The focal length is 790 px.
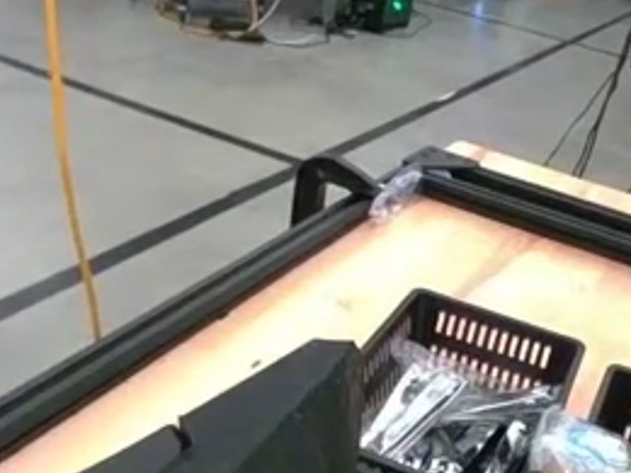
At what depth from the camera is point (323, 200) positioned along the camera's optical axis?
0.731 metres

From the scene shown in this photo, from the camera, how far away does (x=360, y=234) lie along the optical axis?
0.670 m

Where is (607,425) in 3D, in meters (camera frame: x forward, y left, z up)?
(0.429, -0.166, -0.109)

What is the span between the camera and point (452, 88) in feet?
13.345

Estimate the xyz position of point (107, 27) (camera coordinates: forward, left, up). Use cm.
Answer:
(429.9, 102.0, 106.6)

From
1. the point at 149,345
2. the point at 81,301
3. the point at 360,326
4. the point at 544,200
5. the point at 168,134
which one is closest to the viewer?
the point at 149,345

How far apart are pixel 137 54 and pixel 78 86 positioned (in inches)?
20.90

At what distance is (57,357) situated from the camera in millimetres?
1896

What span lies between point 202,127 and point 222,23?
152.8cm

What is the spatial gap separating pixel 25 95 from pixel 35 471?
10.269 feet

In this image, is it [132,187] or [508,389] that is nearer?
[508,389]

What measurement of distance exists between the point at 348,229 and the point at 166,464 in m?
0.600

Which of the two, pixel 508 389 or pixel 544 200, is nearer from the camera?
pixel 508 389

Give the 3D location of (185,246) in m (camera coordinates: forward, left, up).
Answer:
(2.381, 0.352, -0.026)

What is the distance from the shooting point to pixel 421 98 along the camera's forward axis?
3.835 meters

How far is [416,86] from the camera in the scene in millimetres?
4032

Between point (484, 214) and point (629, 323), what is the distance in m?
0.194

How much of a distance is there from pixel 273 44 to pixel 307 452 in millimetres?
4407

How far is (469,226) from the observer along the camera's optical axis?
0.706 meters

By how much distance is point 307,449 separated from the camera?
0.272 ft

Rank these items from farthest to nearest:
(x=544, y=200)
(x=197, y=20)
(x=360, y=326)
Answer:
1. (x=197, y=20)
2. (x=544, y=200)
3. (x=360, y=326)

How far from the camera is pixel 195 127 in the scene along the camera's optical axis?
320.1 cm

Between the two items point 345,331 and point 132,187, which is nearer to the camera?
point 345,331
